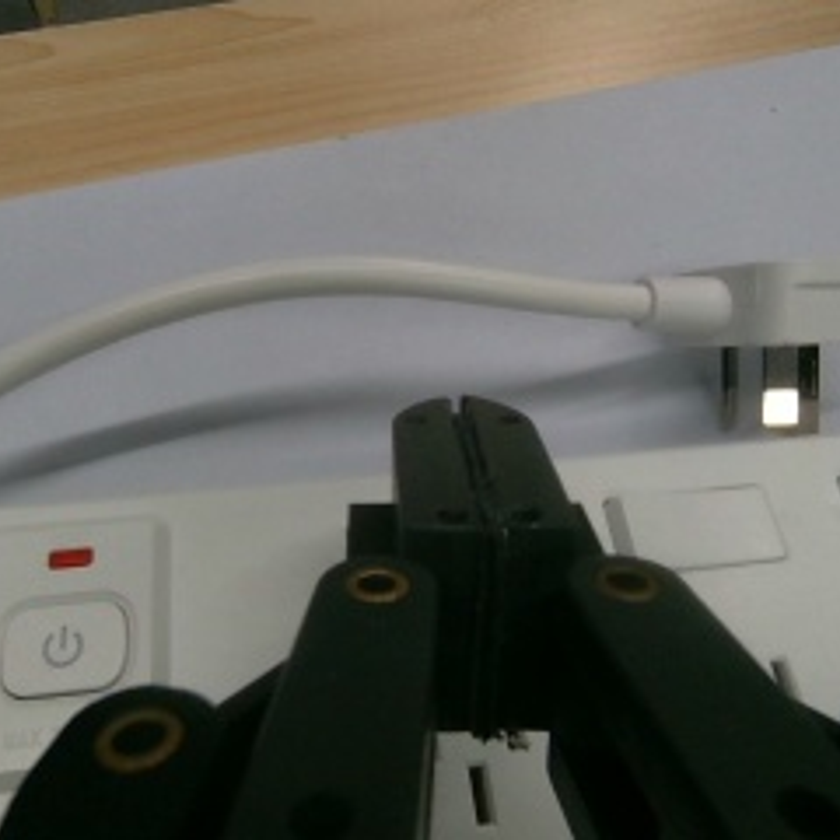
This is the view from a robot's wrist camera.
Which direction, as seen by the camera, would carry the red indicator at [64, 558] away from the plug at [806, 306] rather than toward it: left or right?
left
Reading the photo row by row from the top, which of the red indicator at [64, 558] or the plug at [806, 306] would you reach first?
the plug
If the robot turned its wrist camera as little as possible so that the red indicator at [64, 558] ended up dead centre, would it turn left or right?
left
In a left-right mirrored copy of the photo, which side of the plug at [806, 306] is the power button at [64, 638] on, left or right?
right
